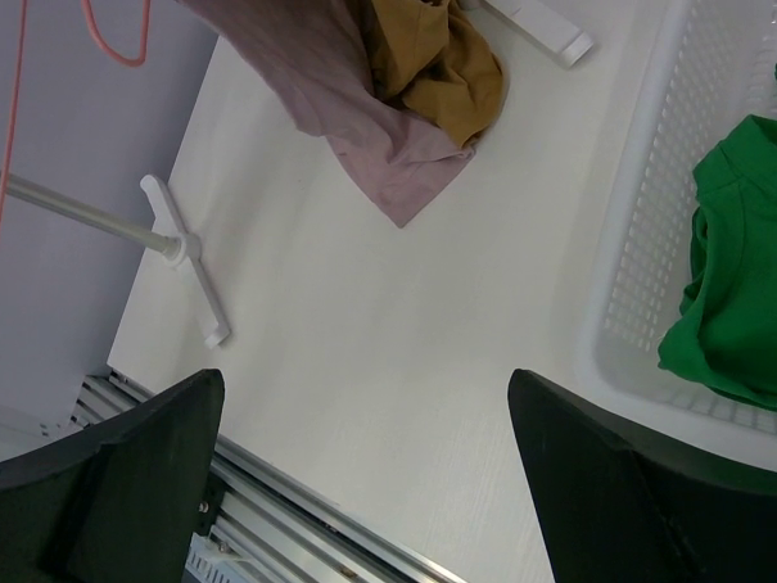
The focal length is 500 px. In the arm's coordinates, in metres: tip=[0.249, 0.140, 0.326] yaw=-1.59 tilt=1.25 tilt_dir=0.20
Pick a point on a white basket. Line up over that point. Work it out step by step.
White basket: pixel (709, 75)
Going straight down, the gripper lands at: (592, 435)
Offset right in the picture ≈ 0.125 m
Offset up in the picture ≈ 0.242 m
Picture right, in the arm's axes = (cos(yaw), sin(yaw)) = (cos(-1.59), sin(-1.59)) = (-0.019, -1.000)
Picture up, in the arm's axes = (-sin(yaw), cos(yaw)) = (1.000, -0.019)
Move = offset right · picture right + offset up · picture up = 0.125 · (-0.019, -1.000) + 0.242 · (1.000, -0.019) = (0.240, -0.130) m
Target = tip + move = (0.249, 0.140) + (0.240, -0.130) = (0.489, 0.010) m
Length of the move = √(0.240² + (-0.130)²) = 0.273 m
Already lined up (within 0.02 m)? 0.273 ≥ 0.02, so no
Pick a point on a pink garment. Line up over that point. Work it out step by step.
Pink garment: pixel (302, 43)
Going straight down, the gripper lands at: (592, 435)
Offset right in the picture ≈ -0.157 m
Offset up in the picture ≈ 0.333 m
Picture right, in the arm's axes = (cos(yaw), sin(yaw)) = (cos(-1.59), sin(-1.59)) = (-0.019, -1.000)
Picture up, in the arm's axes = (-sin(yaw), cos(yaw)) = (1.000, -0.019)
Move = offset right · picture right + offset up · picture up = -0.157 · (-0.019, -1.000) + 0.333 · (1.000, -0.019) = (0.336, 0.151) m
Target = tip + move = (0.249, 0.140) + (0.336, 0.151) = (0.585, 0.291) m
Length of the move = √(0.336² + 0.151²) = 0.368 m
Already lined up (within 0.02 m)? 0.368 ≥ 0.02, so no
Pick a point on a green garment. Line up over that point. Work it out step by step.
Green garment: pixel (721, 347)
Going straight down, the gripper lands at: (592, 435)
Offset right in the picture ≈ 0.095 m
Offset up in the picture ≈ 0.044 m
Picture right, in the arm's axes = (cos(yaw), sin(yaw)) = (cos(-1.59), sin(-1.59)) = (-0.019, -1.000)
Picture up, in the arm's axes = (-sin(yaw), cos(yaw)) = (1.000, -0.019)
Move = offset right · picture right + offset up · picture up = 0.095 · (-0.019, -1.000) + 0.044 · (1.000, -0.019) = (0.042, -0.096) m
Target = tip + move = (0.249, 0.140) + (0.042, -0.096) = (0.291, 0.044) m
Length of the move = √(0.042² + (-0.096)²) = 0.105 m
Already lined up (within 0.02 m)? 0.105 ≥ 0.02, so no
